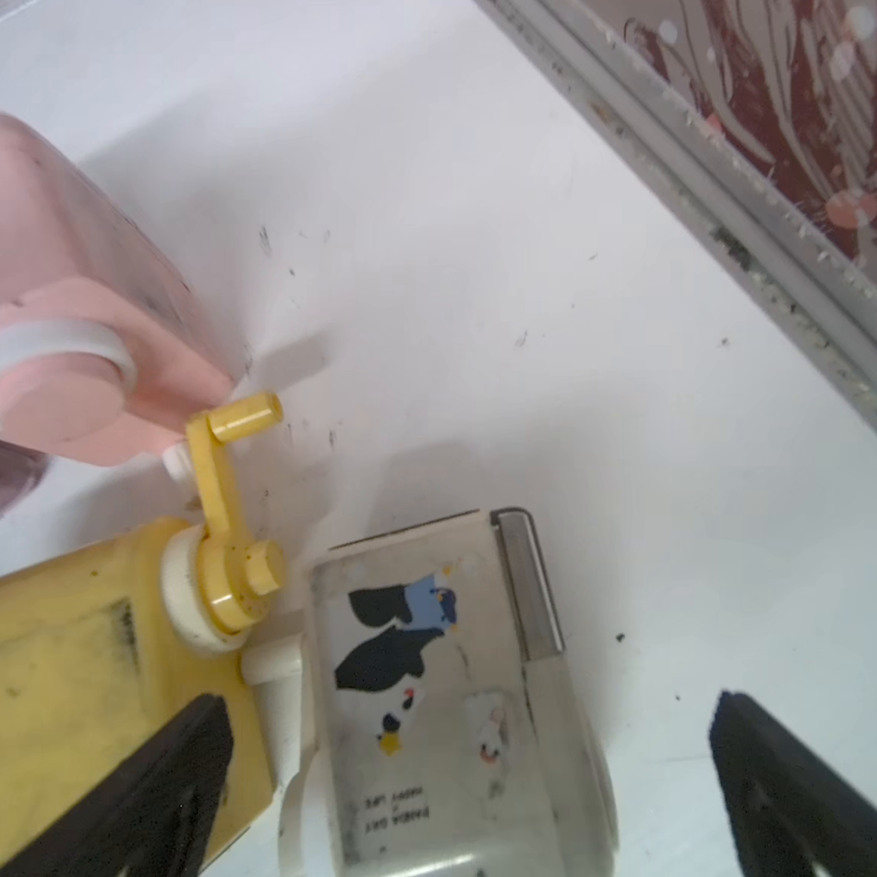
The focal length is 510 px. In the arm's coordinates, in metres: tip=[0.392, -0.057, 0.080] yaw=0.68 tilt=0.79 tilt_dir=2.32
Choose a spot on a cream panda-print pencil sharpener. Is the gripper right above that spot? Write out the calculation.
Cream panda-print pencil sharpener: pixel (449, 787)
Going straight down, the gripper lands at: (482, 700)
Gap right in the picture ≈ -0.007 m
Gap up in the picture ≈ -0.016 m
Picture right, in the arm's axes = (cos(yaw), sin(yaw)) = (cos(0.68), sin(0.68)) = (0.778, 0.629)
Picture up, in the arm's axes = (-sin(yaw), cos(yaw)) = (-0.629, 0.778)
Move = gap right × picture right + gap up × picture up = -0.007 × (0.778, 0.629) + (-0.016) × (-0.629, 0.778) = (0.005, -0.017) m
Target = tip + move = (0.392, -0.057) + (0.005, -0.017) = (0.397, -0.074) m
Distance to move = √(0.005² + (-0.017)²) = 0.018 m
Lined up (within 0.02 m)? 0.018 < 0.02, so yes
